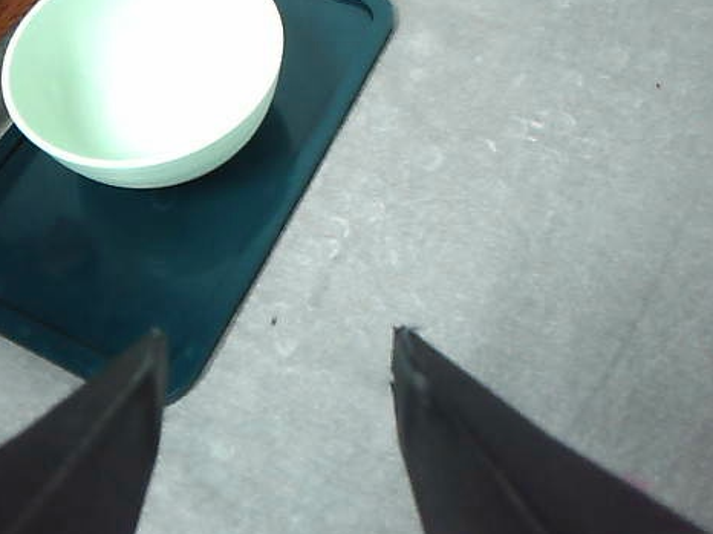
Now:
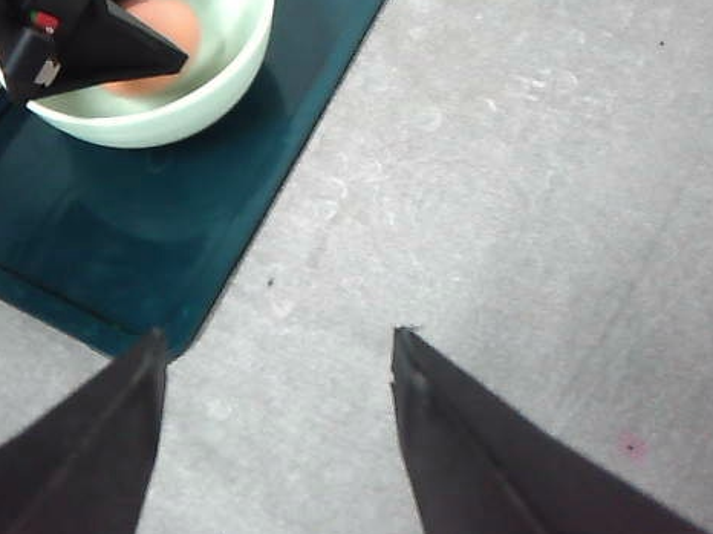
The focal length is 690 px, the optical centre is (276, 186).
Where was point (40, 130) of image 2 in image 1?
[49, 168]
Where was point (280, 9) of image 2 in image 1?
[287, 52]
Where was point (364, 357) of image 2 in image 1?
[368, 397]
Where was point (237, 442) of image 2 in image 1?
[240, 484]
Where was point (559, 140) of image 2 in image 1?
[558, 180]
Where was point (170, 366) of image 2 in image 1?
[173, 405]
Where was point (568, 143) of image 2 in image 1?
[567, 183]
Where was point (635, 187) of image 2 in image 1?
[635, 227]
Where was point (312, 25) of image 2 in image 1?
[315, 66]
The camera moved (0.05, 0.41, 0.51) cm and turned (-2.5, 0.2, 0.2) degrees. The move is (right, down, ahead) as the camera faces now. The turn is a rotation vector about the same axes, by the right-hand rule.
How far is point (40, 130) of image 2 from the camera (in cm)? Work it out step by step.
In image 1: (49, 168)
Lens distortion: small
Without the rotation = (49, 168) rotated by (2.5, -0.2, -0.2) degrees = (46, 139)
Shift in y = 139 - 130 = 9 px, too small to triangulate
Estimated depth ≈ 36.4 cm
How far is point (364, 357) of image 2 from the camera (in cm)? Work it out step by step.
In image 1: (368, 397)
Lens distortion: small
Without the rotation = (368, 397) rotated by (2.5, -0.2, -0.2) degrees = (365, 364)
Shift in y = 364 - 357 = 7 px, too small to triangulate
Estimated depth ≈ 29.7 cm
